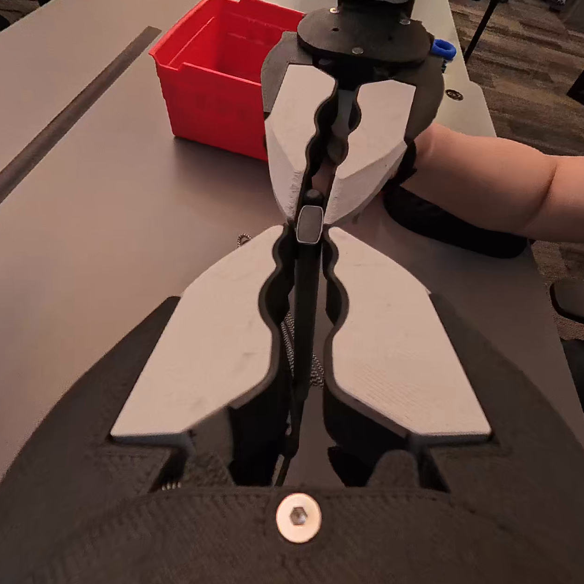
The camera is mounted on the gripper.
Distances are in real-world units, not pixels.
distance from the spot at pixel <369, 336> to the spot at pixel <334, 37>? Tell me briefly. Roughly 0.177 m in a straight line.
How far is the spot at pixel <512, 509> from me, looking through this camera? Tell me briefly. Estimated at 0.056 m.
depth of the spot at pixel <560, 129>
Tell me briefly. It's roughly 2.052 m from the lens.
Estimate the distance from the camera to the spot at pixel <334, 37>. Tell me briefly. Roughly 0.185 m.
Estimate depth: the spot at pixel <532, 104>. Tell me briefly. It's 2.167 m away.
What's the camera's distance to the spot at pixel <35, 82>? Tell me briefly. It's roughly 0.469 m from the lens.
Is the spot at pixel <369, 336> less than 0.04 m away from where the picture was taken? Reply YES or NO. NO
